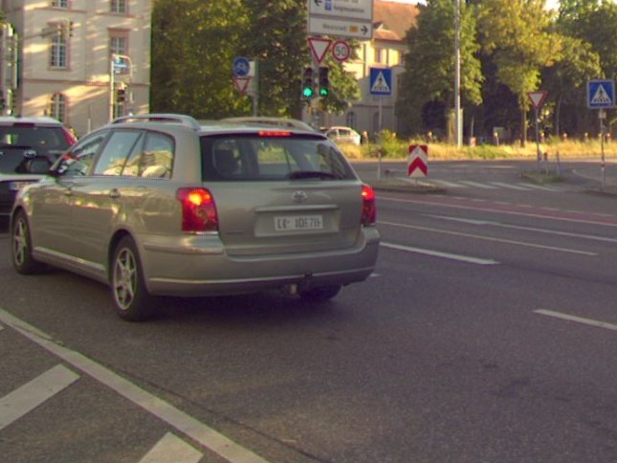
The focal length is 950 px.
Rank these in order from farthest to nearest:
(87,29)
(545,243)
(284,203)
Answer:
1. (87,29)
2. (545,243)
3. (284,203)

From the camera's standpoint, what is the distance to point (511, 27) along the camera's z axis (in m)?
53.9

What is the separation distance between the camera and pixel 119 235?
764 cm

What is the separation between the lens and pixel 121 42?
2848 inches

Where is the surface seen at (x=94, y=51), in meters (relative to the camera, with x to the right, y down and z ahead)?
(-14.87, -12.57, 71.05)

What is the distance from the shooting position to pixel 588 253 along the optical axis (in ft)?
36.8

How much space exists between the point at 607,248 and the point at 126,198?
688cm

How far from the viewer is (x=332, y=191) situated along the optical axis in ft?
23.3

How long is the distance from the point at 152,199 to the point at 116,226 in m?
0.63

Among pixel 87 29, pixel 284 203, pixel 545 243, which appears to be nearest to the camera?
pixel 284 203

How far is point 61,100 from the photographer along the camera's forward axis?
231ft

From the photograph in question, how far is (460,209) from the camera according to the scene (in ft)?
59.5

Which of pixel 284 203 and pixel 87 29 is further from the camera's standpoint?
pixel 87 29

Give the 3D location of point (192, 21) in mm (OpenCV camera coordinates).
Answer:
(-8689, -15617, 74829)

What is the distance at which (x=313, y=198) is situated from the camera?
702 centimetres

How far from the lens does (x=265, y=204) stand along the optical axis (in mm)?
6799

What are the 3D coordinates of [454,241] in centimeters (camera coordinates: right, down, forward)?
(190, 14, 1241)

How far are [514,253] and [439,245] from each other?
1122 mm

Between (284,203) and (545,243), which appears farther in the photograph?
(545,243)

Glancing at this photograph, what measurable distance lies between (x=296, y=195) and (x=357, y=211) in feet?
1.93

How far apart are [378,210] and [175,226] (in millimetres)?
1557

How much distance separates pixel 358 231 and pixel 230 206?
42.3 inches
